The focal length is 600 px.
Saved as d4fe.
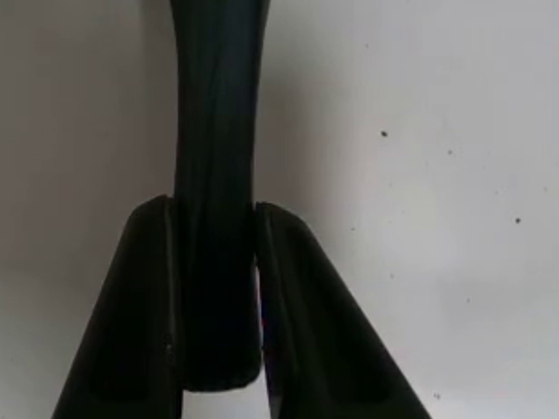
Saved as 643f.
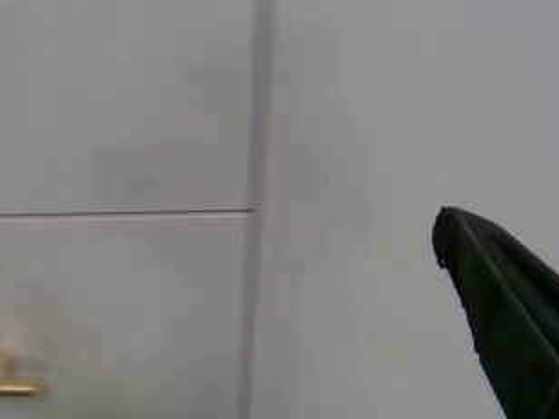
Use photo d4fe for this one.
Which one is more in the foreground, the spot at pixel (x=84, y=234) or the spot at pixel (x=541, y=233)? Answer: The spot at pixel (x=84, y=234) is in front.
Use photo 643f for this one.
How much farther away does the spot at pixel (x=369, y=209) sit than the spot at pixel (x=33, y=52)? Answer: Estimated 92 mm.
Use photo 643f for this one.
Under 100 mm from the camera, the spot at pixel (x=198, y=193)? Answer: no
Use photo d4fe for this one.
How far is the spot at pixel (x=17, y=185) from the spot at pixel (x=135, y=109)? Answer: About 37 mm apart.
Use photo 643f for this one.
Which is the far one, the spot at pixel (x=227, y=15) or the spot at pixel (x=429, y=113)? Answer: the spot at pixel (x=429, y=113)
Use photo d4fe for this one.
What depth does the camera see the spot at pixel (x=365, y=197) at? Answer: 170 mm from the camera.
